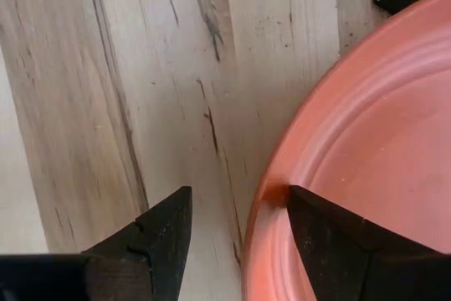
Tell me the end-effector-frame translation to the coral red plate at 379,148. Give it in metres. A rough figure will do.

0.06 meters right, then 0.02 meters up, then 0.01 meters forward

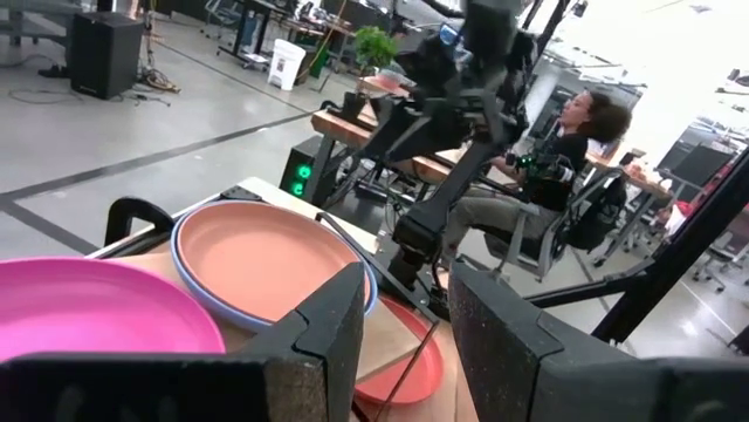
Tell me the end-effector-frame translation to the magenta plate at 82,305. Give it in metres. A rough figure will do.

0.22 meters left, then 0.09 meters down, then 0.13 meters forward

